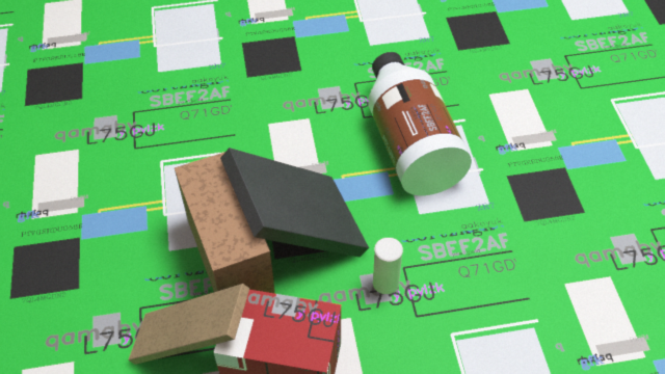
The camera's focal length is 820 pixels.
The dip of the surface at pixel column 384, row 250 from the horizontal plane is 0 degrees.
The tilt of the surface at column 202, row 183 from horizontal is 0 degrees.
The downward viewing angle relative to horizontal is 53 degrees.
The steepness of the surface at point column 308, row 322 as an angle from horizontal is 0 degrees.
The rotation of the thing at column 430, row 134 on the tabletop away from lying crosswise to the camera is 74 degrees.
